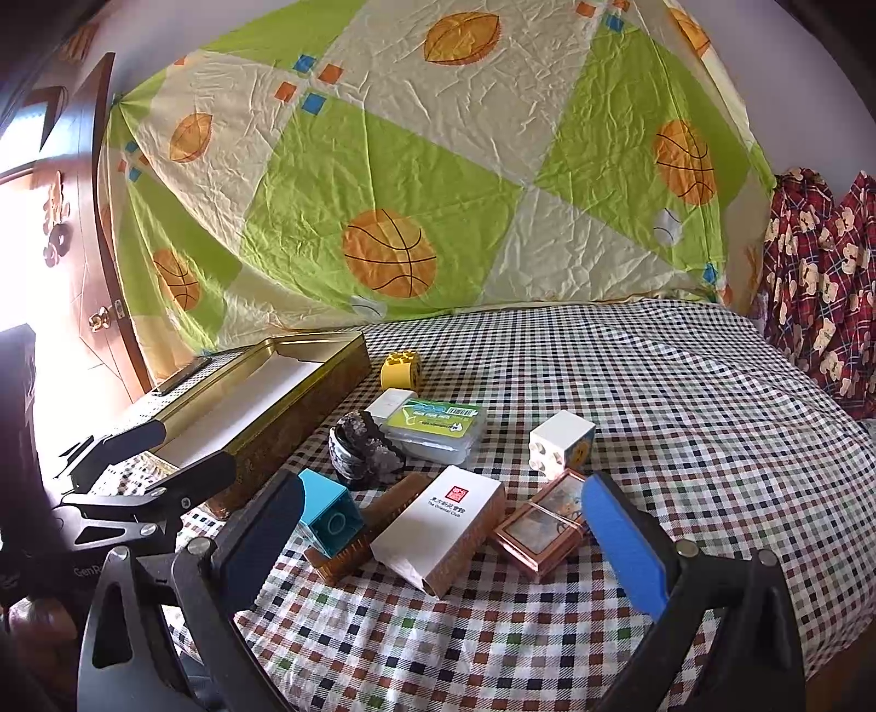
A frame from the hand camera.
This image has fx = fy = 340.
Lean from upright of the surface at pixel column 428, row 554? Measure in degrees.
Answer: 88°
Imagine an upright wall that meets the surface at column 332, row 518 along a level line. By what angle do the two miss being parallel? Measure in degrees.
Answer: 3°
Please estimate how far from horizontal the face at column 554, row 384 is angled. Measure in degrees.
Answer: 0°
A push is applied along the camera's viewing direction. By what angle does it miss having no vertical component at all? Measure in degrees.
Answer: 23°
